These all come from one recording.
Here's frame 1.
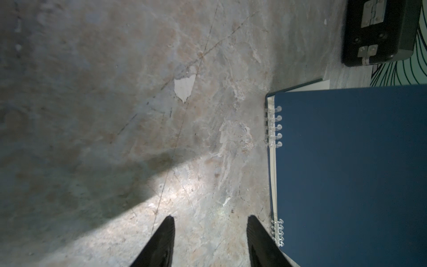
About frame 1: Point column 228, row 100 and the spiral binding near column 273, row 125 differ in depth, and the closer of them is point column 228, row 100.
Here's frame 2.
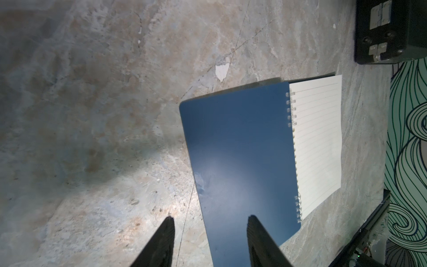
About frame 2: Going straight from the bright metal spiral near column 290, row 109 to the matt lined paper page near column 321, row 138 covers 0.103 meters.
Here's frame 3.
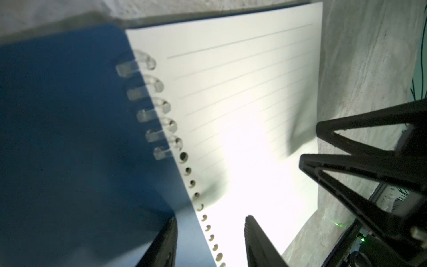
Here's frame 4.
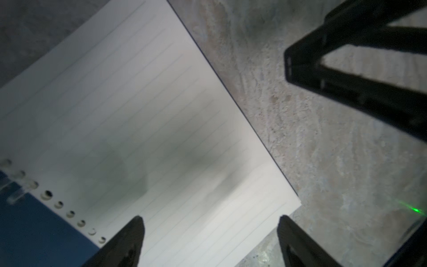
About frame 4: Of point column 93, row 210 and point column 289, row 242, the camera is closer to point column 289, row 242.
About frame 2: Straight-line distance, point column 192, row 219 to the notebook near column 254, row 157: 0.099 meters.
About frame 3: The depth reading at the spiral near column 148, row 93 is 0.074 meters.
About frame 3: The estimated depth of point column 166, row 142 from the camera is 0.085 meters.
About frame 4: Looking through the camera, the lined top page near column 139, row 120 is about 0.115 meters away.
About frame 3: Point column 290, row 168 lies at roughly 0.153 meters from the camera.
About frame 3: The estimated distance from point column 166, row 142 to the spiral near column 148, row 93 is 0.027 meters.
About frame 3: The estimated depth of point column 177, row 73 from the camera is 0.079 meters.
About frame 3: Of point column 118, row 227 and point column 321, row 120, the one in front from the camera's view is point column 118, row 227.
